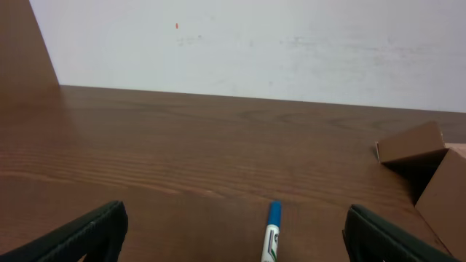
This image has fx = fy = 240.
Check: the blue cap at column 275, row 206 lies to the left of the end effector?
No

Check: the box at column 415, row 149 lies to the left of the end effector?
No

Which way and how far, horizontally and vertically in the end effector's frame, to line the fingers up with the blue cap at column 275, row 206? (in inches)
The gripper should go 2 in right and 6 in down.

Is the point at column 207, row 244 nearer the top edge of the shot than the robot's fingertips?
No.

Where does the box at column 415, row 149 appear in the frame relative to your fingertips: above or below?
In the frame, the box at column 415, row 149 is above the fingertips.

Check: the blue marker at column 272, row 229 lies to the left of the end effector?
No

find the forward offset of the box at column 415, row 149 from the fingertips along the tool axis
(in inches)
Looks like 8 in.

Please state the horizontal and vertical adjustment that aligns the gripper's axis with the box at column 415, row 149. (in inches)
To center the box at column 415, row 149 on the tool axis, the gripper moves 10 in right and 4 in down.

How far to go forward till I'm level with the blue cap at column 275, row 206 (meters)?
0.16 m more.

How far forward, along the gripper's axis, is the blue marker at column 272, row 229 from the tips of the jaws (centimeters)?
Looks like 12 cm.

